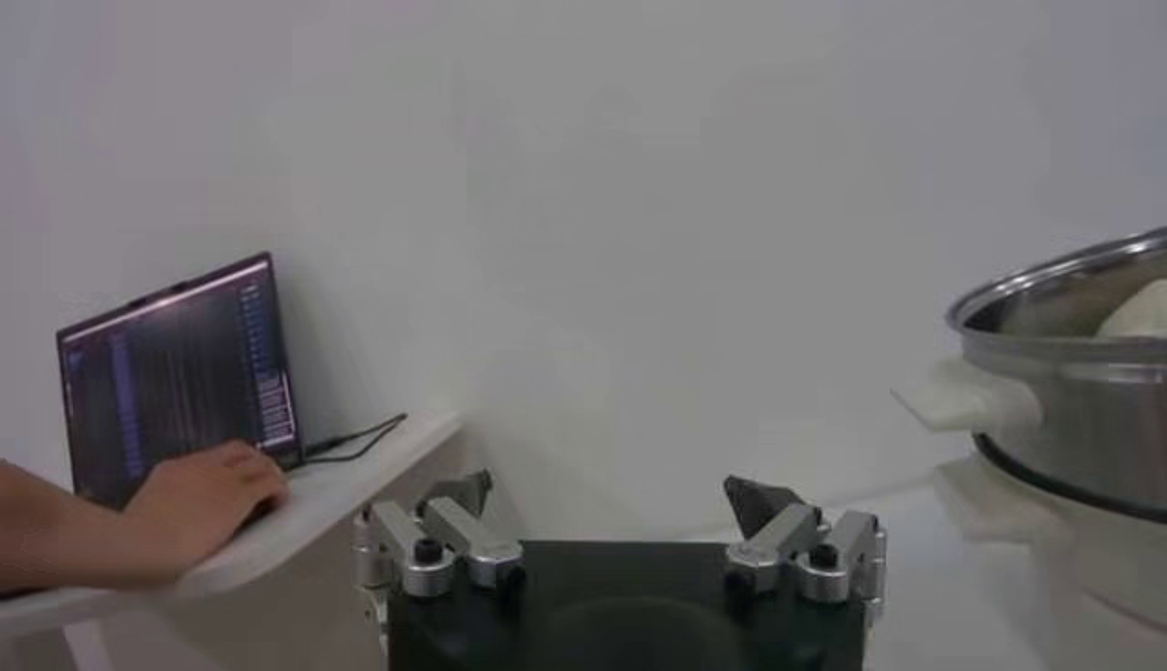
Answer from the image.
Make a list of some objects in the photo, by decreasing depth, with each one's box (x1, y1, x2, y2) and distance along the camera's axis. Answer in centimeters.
black laptop: [57, 253, 301, 509], 72.8 cm
silver steamer pot: [895, 228, 1167, 521], 25.5 cm

